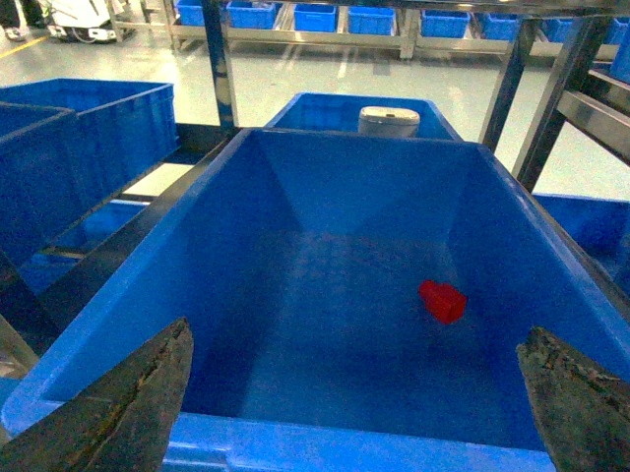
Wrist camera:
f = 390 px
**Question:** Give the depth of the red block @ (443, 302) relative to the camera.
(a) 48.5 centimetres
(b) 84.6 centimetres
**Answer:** (a)

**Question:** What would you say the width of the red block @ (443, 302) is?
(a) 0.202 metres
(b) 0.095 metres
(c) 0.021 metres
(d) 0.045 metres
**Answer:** (d)

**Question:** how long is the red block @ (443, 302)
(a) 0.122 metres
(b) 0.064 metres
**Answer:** (b)

